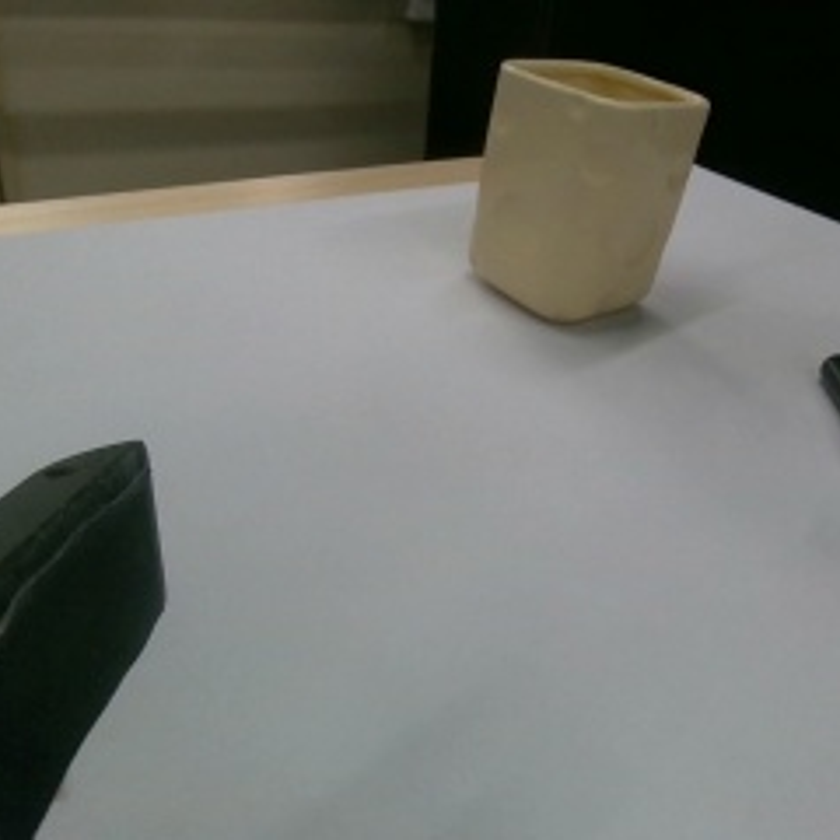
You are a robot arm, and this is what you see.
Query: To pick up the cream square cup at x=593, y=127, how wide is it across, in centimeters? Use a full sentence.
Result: A grasp on the cream square cup at x=593, y=127 requires a jaw opening of about 9.7 cm.
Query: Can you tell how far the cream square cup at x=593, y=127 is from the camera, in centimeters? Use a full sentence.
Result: The camera sees the cream square cup at x=593, y=127 at a depth of 32.2 cm.
